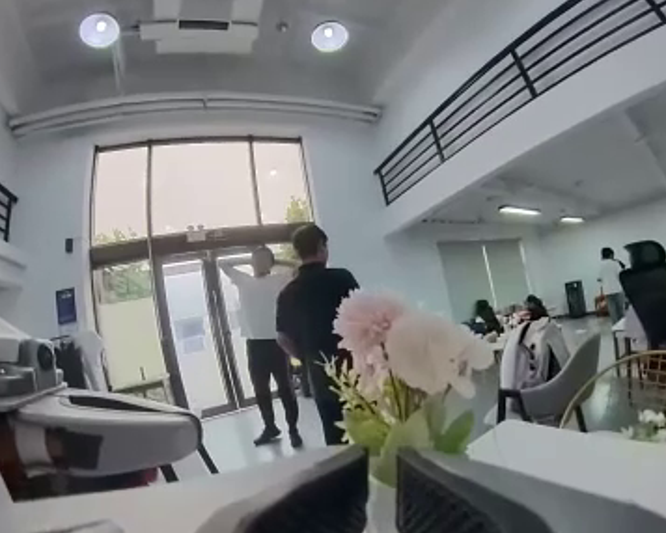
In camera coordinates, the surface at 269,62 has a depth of 4.505 m.
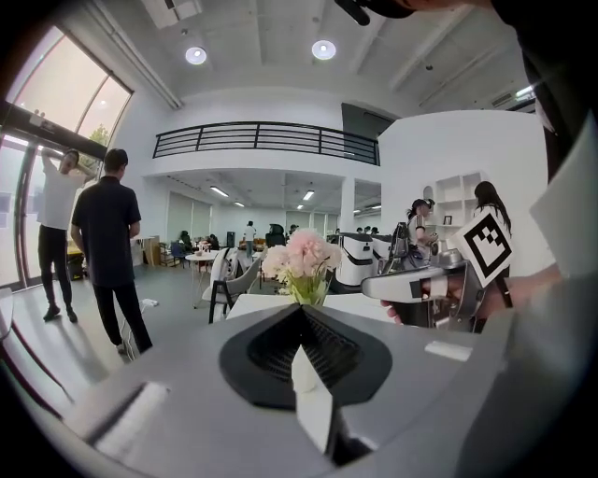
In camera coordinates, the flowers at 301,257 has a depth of 0.217 m.
